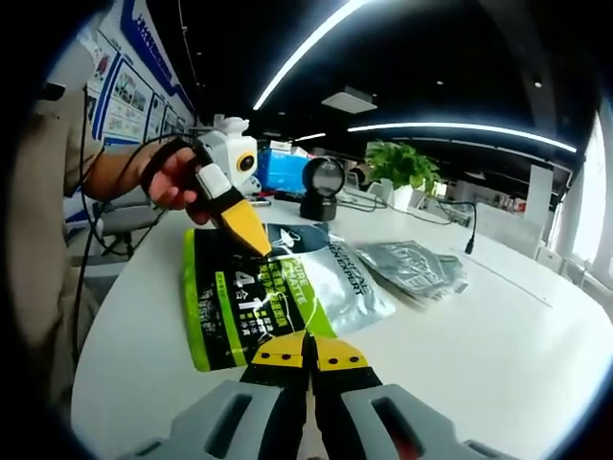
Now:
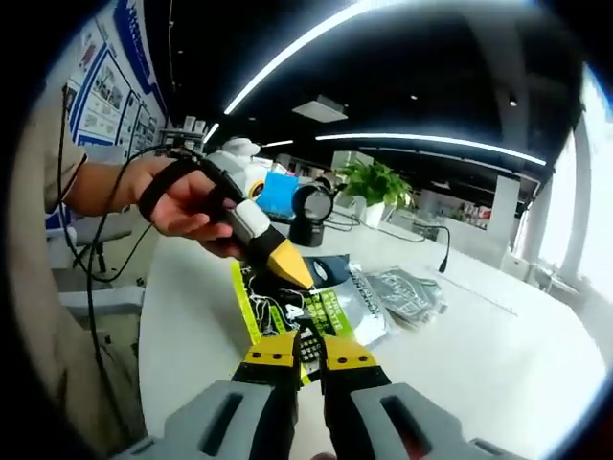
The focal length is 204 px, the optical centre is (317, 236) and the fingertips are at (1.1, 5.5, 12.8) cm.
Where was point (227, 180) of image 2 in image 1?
[203, 151]
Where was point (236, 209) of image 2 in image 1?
[199, 173]
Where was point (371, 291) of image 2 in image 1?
[355, 262]
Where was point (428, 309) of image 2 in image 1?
[443, 286]
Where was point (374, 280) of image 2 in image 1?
[382, 251]
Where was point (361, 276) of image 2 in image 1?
[343, 246]
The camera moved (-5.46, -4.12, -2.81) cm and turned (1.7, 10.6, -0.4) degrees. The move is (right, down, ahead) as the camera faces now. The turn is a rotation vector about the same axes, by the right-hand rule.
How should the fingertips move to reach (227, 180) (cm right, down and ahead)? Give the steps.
In image 1: (203, 151)
Lens distortion: too large to triangulate
Depth ~ 17.7 cm
Right of the camera ~ -8.7 cm
Down from the camera ~ -5.4 cm
Offset = (right, down, depth) - fingertips = (-8.7, -5.4, 17.7) - (1.1, 5.5, 12.8) = (-9.8, -10.9, 4.9) cm
Between the fingers? no
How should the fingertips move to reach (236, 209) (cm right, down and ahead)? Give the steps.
In image 1: (199, 173)
Lens distortion: too large to triangulate
Depth ~ 16.4 cm
Right of the camera ~ -7.0 cm
Down from the camera ~ -2.3 cm
Offset = (right, down, depth) - fingertips = (-7.0, -2.3, 16.4) - (1.1, 5.5, 12.8) = (-8.1, -7.8, 3.6) cm
Between the fingers? no
